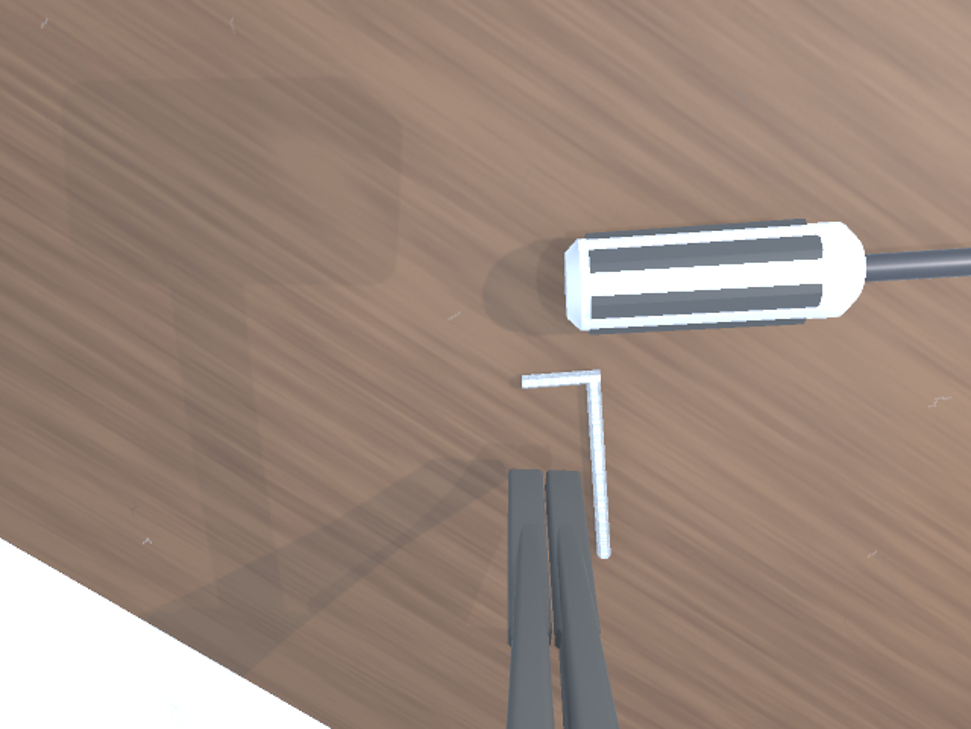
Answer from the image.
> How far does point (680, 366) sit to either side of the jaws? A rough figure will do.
4cm right
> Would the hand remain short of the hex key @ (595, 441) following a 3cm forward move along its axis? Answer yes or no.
No
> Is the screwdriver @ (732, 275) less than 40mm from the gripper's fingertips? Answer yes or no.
No
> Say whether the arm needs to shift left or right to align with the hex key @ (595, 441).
Right
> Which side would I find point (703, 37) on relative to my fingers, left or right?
Right
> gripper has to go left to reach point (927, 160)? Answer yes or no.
No
